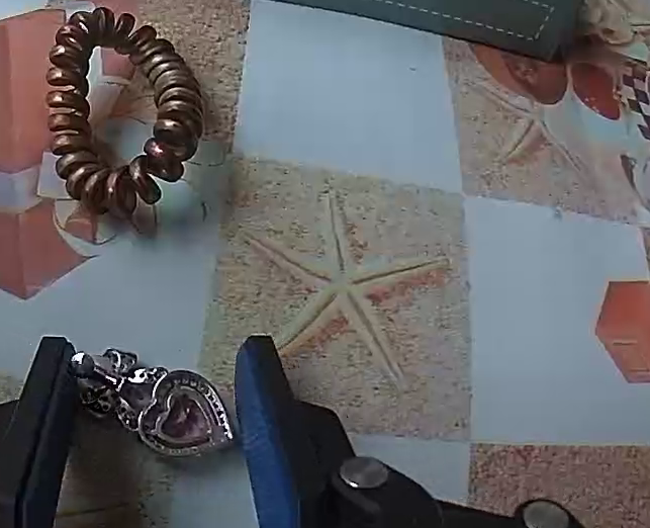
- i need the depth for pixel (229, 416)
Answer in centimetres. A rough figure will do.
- 12 cm
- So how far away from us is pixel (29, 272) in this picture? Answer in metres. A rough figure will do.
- 0.13 m
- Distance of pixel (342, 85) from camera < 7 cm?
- No
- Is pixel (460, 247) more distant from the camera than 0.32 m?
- No
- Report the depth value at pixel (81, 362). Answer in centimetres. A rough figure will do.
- 12 cm
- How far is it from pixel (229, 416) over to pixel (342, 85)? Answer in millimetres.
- 99 mm
